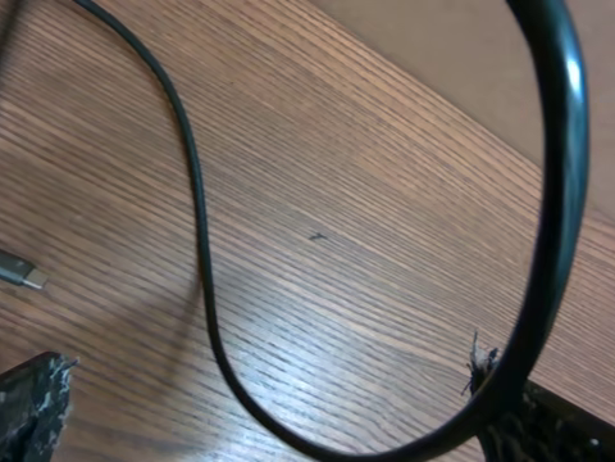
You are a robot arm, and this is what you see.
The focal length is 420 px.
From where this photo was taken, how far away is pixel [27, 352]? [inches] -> 6.4 in or so.
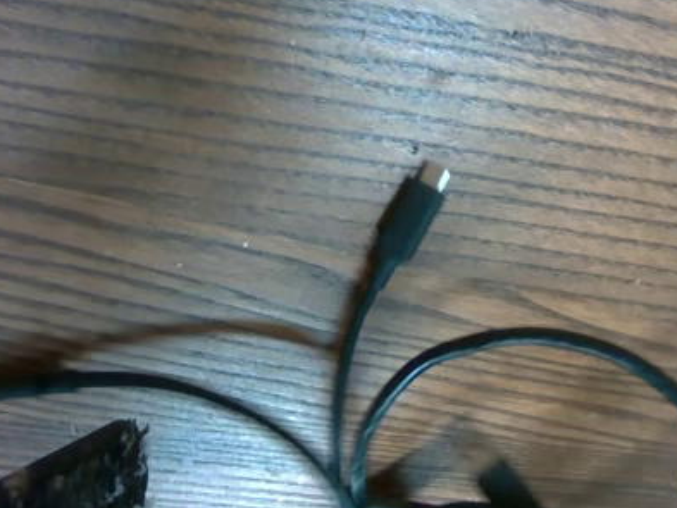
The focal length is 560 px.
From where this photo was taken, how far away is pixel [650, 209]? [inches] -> 7.0 in or so.
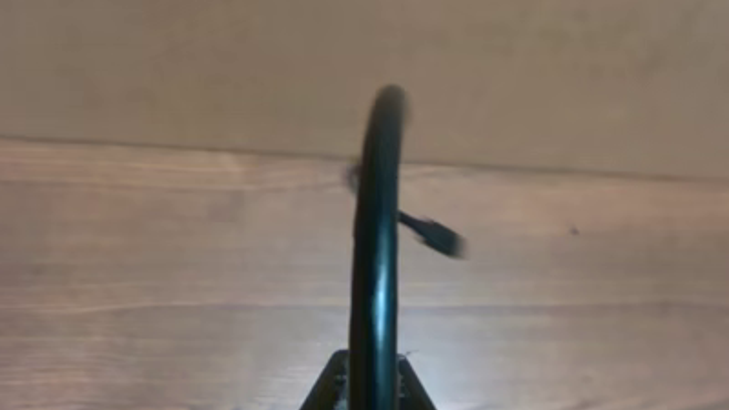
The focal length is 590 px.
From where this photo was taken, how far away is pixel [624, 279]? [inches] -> 25.2 in or so.
